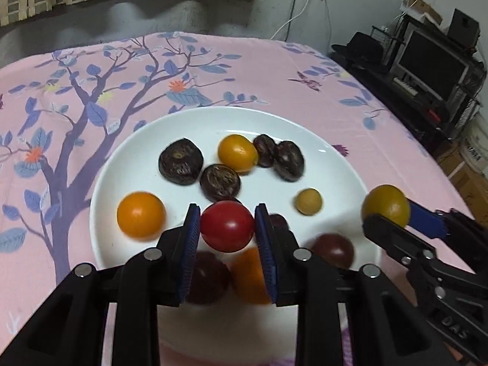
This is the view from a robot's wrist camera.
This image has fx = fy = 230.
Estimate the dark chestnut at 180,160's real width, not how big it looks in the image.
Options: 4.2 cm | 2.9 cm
4.2 cm
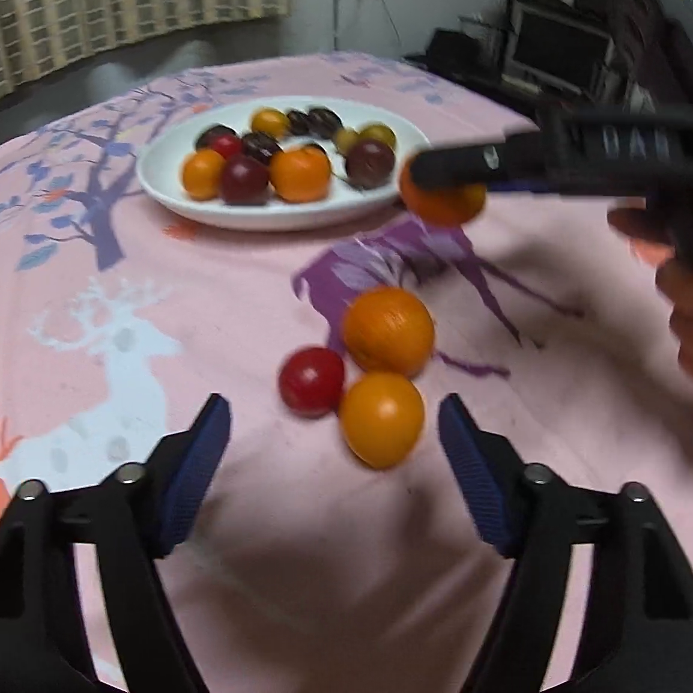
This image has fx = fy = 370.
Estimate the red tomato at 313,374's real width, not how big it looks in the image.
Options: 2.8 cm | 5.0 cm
2.8 cm
